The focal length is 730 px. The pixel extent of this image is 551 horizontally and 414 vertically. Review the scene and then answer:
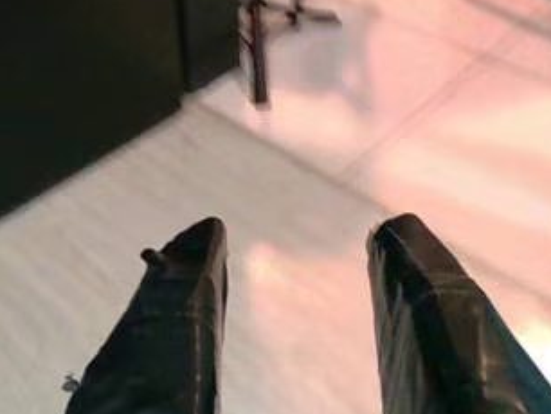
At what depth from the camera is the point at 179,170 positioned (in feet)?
4.02

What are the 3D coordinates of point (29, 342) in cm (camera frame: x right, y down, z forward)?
(-33.0, 18.1, 96.6)

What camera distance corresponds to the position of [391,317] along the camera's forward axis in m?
0.09

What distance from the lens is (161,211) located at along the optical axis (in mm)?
1152

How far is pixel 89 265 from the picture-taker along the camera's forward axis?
1066 mm

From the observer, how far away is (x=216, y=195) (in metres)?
1.18

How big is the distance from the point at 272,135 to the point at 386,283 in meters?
1.21

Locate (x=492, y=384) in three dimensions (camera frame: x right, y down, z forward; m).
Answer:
(0.020, 0.017, 0.072)

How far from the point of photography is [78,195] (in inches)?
46.16

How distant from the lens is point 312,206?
3.851 feet

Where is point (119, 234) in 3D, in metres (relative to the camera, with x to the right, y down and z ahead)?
(-0.241, 0.042, 1.113)

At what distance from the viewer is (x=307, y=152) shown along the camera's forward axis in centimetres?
126.9

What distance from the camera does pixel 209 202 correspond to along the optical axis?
3.847 feet

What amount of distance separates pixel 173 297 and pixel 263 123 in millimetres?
1255
